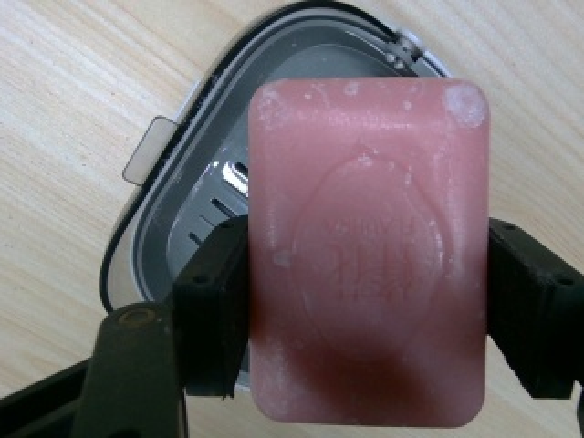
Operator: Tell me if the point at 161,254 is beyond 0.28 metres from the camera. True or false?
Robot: false
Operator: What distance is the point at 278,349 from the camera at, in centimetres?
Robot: 8.6 centimetres
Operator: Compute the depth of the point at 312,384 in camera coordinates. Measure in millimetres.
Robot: 85 millimetres
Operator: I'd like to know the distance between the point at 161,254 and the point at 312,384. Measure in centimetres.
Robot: 8.7 centimetres
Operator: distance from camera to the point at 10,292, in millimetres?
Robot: 198 millimetres
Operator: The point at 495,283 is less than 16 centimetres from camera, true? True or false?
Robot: true
